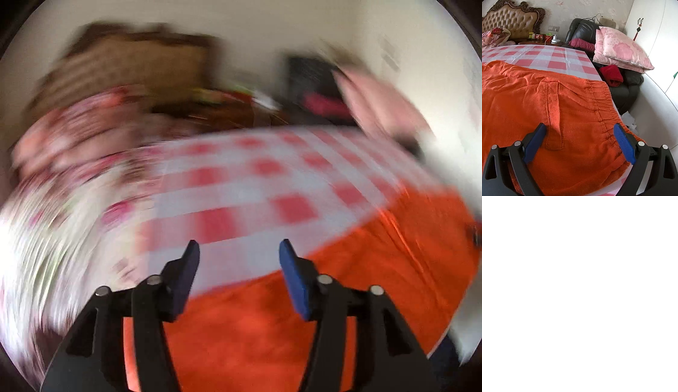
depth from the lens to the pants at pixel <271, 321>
roughly 14.1 centimetres
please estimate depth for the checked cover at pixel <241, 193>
roughly 28.5 centimetres
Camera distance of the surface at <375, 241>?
roughly 20.1 centimetres
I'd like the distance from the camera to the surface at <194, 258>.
roughly 10.5 centimetres
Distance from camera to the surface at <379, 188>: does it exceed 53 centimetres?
no
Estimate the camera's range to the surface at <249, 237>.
roughly 22.2 centimetres
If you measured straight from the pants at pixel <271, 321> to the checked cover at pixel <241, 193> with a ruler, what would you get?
roughly 18.9 centimetres
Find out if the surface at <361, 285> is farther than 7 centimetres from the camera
yes
